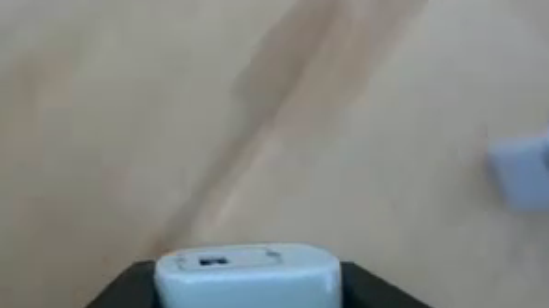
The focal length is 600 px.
Query: Along the viewing direction, how far away is point (516, 151), in cm? Digits only.
Result: 13.9
Query: Need the farther of point (408, 119) and point (78, 32) from the camera.
Result: point (408, 119)
Query: How far away does point (286, 0) sit from the point where this was shot, in cm? Digits only.
Result: 13.1
Query: How far is point (275, 117) from where the picture was taken, in cm? Digits only.
Result: 12.8
Query: What's the range from the camera to point (275, 179), in cm? Digits only.
Result: 12.7
Query: Find the depth of point (360, 143). Use cm. Digits only.
Result: 13.5
